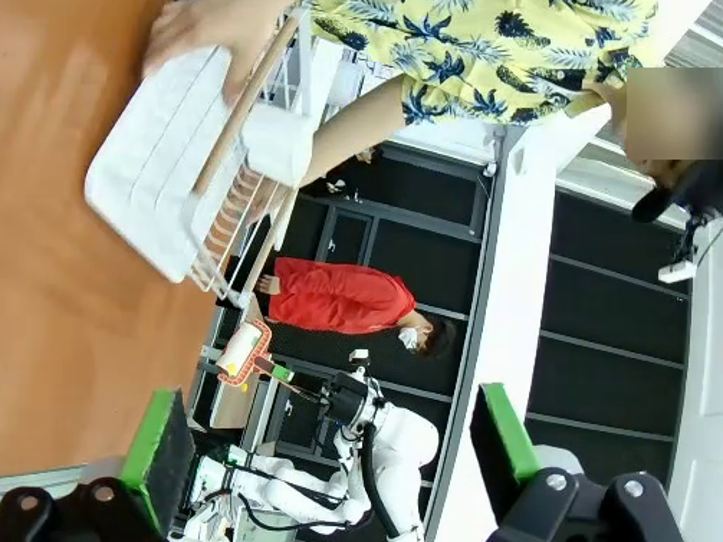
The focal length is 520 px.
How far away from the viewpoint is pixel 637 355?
369.7 cm

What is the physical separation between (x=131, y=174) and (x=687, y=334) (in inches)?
175.22

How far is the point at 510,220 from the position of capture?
12.331 ft

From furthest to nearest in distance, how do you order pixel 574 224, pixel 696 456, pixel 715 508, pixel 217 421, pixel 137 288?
pixel 574 224 > pixel 696 456 > pixel 715 508 > pixel 217 421 > pixel 137 288

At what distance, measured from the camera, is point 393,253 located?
3867mm

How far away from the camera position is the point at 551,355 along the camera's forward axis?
3673 mm

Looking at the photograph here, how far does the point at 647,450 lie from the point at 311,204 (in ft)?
10.791

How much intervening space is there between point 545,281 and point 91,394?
3636 millimetres

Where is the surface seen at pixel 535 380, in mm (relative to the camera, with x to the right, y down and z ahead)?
(1278, 800, 3627)

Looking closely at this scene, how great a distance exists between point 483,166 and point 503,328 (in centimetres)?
131.8

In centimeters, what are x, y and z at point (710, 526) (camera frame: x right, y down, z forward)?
(241.0, 174.7, 267.9)

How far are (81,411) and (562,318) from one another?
367.5 cm

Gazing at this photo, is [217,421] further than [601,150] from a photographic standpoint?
No

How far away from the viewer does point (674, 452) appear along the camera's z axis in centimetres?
343.3

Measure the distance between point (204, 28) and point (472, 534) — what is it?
11.791ft

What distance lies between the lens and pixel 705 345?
11.421ft

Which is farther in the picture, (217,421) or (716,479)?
(716,479)

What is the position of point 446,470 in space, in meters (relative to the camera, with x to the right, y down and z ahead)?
(0.598, 1.377, 3.399)

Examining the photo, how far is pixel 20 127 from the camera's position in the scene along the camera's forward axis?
13.96 inches

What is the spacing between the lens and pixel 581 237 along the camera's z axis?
390.4 centimetres

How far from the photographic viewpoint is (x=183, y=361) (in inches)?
40.88

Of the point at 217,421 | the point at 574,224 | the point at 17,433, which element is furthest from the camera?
the point at 574,224

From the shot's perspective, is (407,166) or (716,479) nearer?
(716,479)
